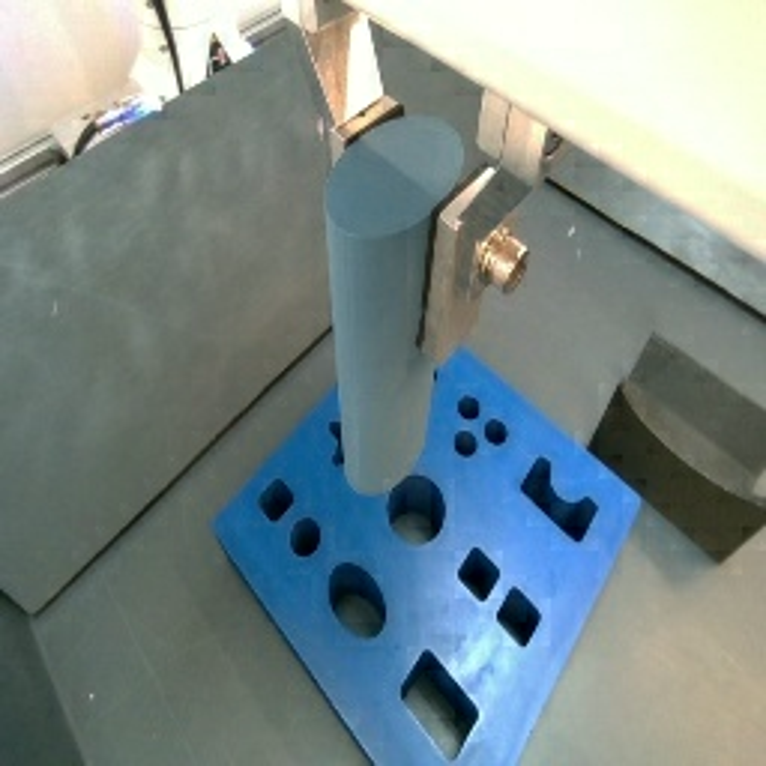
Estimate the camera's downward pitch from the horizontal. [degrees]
52°

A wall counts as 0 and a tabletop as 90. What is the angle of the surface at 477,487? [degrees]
90°

